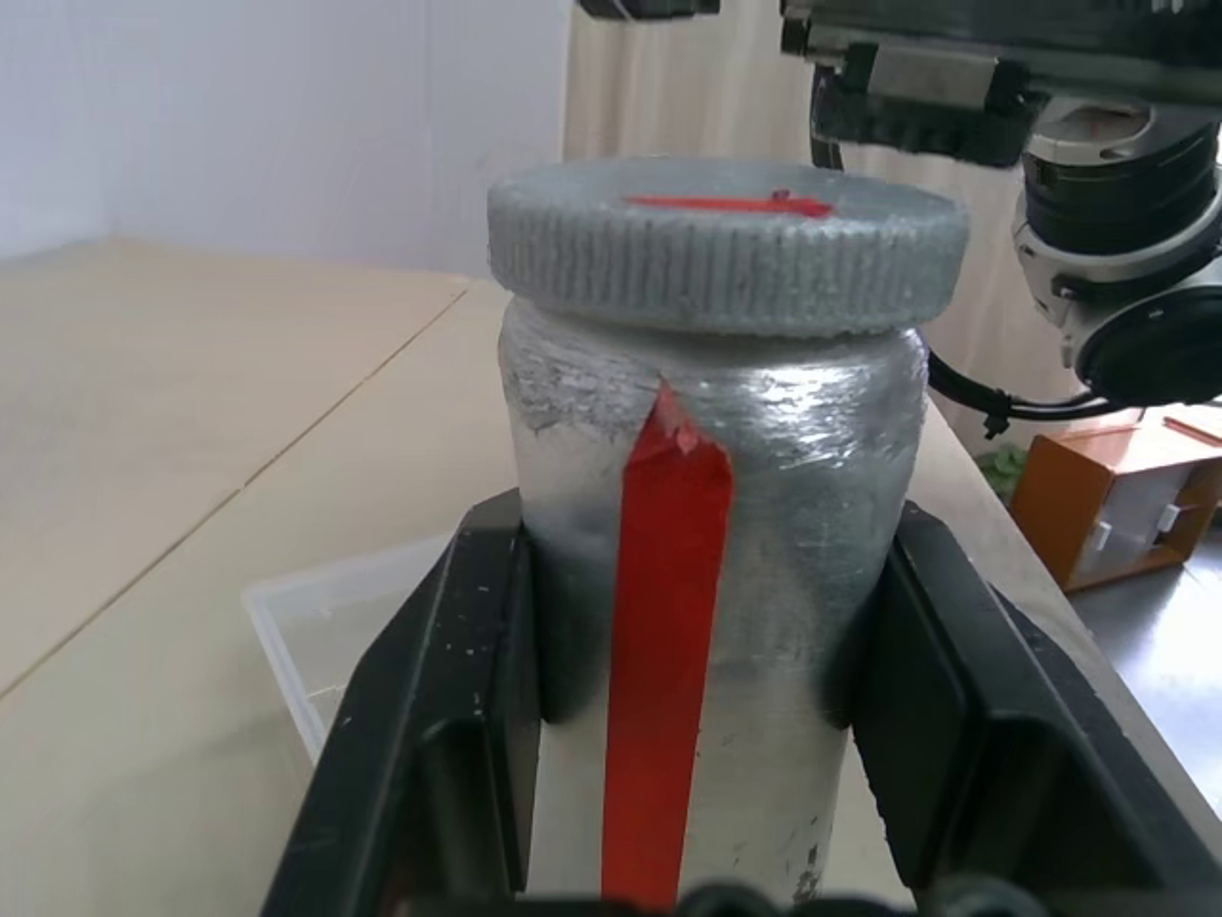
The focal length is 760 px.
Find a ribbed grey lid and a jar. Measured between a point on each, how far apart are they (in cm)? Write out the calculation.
Ribbed grey lid: pixel (728, 237), depth ≈ 5.7 cm
Jar: pixel (709, 633), depth ≈ 6.6 cm
Offset in the image plane ≈ 3.2 cm
Depth offset = 6.6 − 5.7 = 0.9 cm
Distance = √(offset in the image plane² + depth offset²) = √(3.2² + 0.9²) = 3.3 cm
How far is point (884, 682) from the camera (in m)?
0.075
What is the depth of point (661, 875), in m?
0.080
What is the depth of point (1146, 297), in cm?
26.4
